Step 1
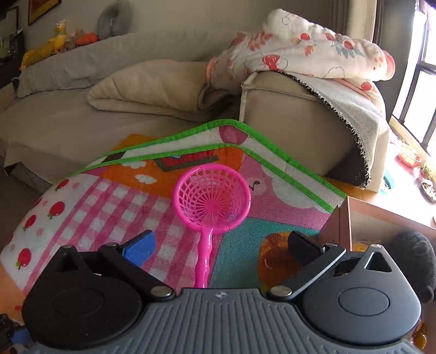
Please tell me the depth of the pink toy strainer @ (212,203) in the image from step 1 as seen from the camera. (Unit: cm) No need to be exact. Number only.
22
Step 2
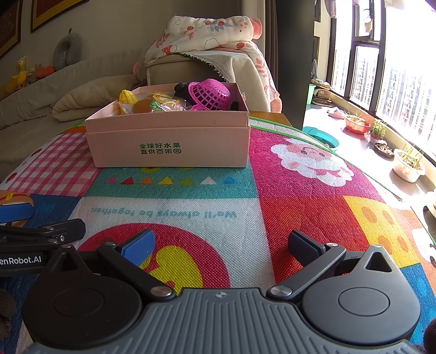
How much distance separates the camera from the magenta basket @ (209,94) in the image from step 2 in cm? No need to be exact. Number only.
29
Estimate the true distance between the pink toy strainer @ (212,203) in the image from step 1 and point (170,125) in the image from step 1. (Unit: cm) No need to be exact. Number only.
38
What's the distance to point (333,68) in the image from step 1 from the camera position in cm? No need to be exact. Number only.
27
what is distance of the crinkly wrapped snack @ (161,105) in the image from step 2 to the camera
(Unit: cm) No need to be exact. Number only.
25
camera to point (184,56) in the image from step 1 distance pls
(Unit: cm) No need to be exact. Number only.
78
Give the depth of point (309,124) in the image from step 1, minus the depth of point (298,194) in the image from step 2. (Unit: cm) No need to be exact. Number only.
7
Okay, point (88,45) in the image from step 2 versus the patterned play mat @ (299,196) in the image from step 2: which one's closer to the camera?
patterned play mat @ (299,196) in the image from step 2
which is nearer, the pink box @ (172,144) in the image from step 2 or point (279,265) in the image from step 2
point (279,265) in the image from step 2
